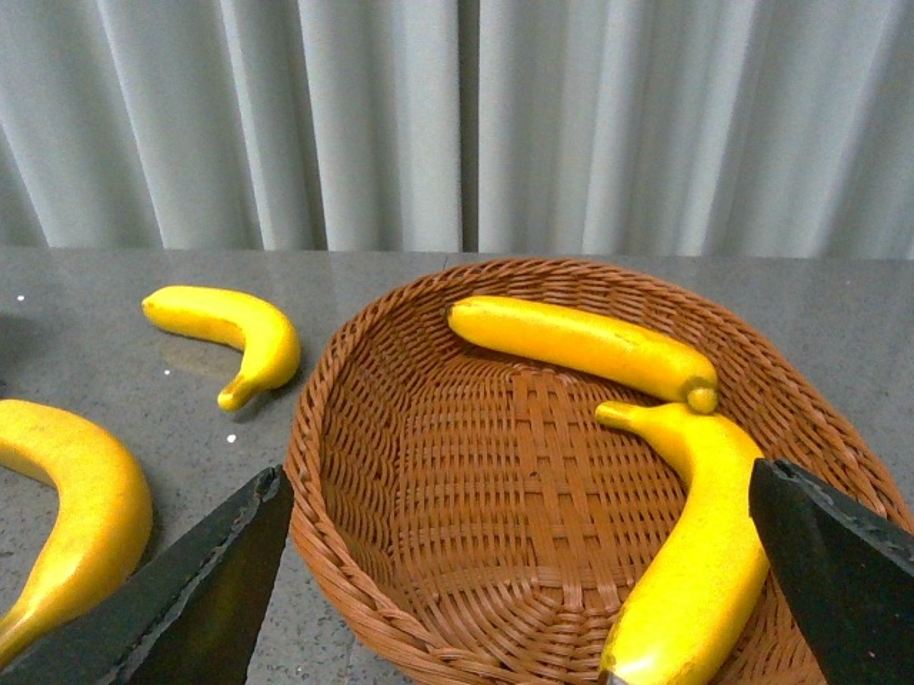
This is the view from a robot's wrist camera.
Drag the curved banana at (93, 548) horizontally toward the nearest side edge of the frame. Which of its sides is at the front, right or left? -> left
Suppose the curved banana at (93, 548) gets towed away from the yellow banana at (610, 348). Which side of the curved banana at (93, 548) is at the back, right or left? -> right
